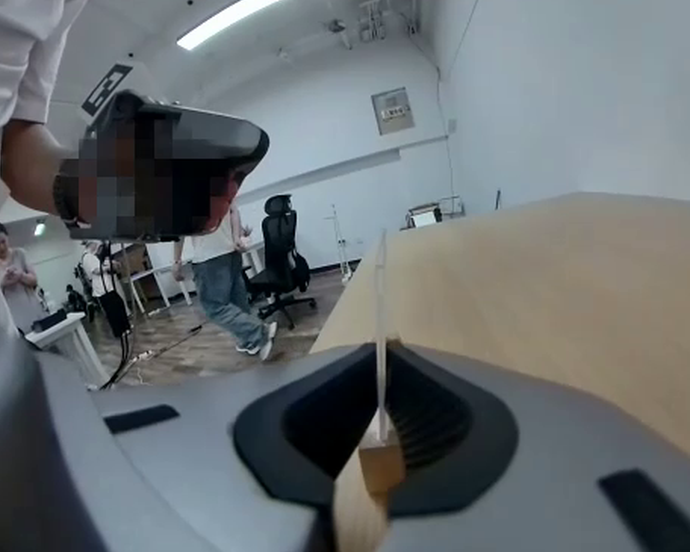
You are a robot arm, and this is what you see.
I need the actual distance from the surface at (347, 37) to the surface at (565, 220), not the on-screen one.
approx 3.19m
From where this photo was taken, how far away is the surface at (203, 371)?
About 1.92m.
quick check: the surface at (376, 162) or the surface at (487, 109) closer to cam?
I'd say the surface at (487, 109).
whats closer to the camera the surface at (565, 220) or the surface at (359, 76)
That's the surface at (565, 220).
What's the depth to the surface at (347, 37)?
Roughly 1.90m from the viewpoint.
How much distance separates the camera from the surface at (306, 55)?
Around 2.26m.
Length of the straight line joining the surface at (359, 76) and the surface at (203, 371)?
Roughly 3.68m.
